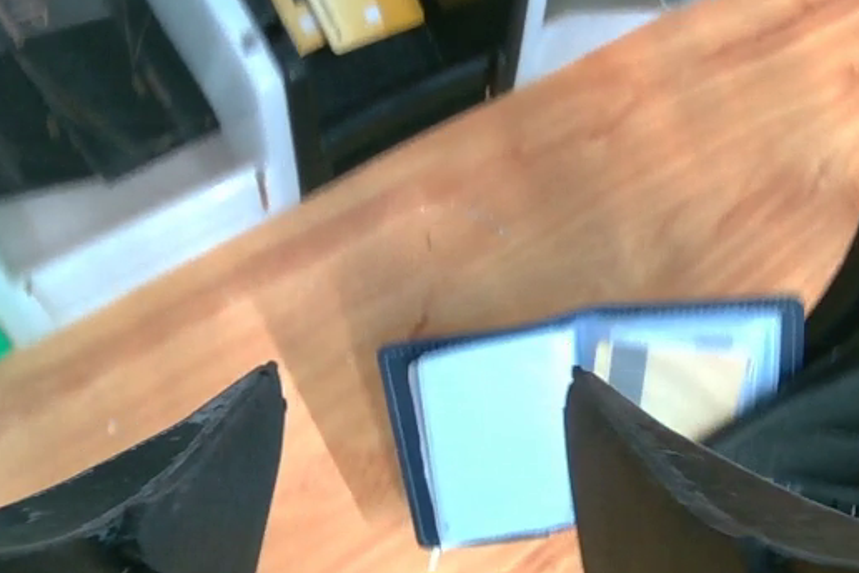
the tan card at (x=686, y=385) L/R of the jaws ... right
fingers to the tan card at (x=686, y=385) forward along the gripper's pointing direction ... 6 cm
